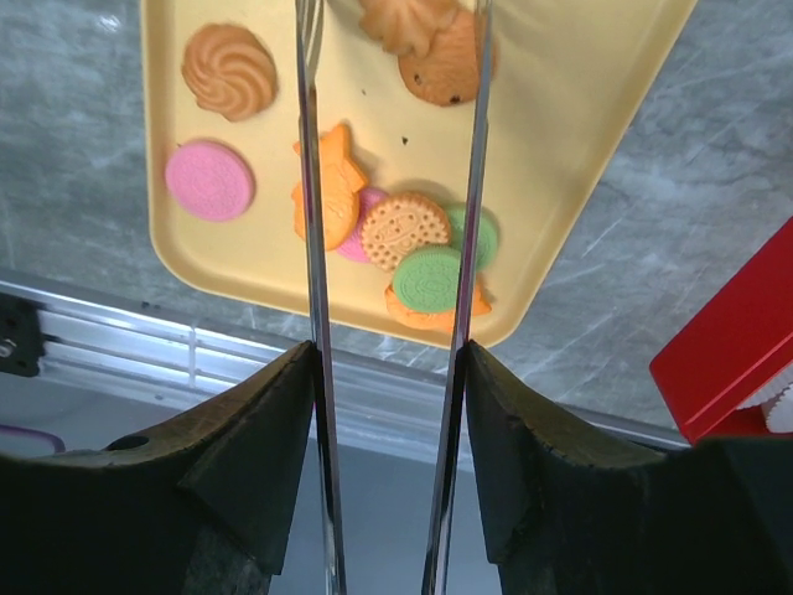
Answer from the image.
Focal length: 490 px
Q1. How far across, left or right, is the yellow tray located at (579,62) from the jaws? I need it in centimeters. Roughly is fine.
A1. 8 centimeters to the right or so.

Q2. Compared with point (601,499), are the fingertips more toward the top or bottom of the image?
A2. The fingertips are nearer the top of the image than point (601,499).

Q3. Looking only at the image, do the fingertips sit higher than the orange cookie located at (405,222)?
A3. No.

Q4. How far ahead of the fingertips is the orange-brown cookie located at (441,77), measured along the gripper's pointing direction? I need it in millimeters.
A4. It's 135 millimeters.

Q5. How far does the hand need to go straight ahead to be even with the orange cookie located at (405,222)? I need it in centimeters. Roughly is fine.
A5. Around 11 centimeters forward.

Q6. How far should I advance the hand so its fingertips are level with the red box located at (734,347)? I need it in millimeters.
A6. Roughly 72 millimeters ahead of the tips.

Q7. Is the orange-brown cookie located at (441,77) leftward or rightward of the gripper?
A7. That's right.

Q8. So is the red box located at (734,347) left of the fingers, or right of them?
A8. From what I can see, right.

